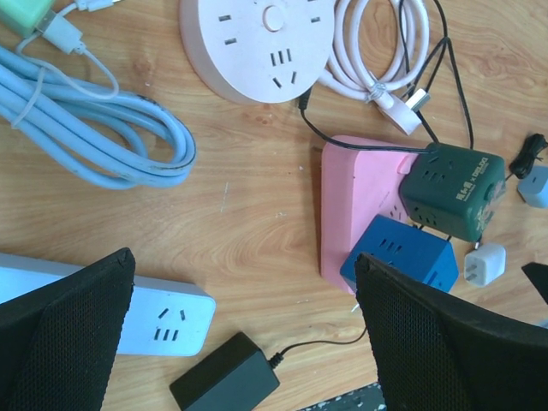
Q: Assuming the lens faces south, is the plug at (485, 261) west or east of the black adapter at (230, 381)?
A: west
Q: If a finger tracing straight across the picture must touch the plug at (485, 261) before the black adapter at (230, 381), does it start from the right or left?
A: right
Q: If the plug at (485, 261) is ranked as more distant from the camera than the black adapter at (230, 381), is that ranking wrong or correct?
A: correct
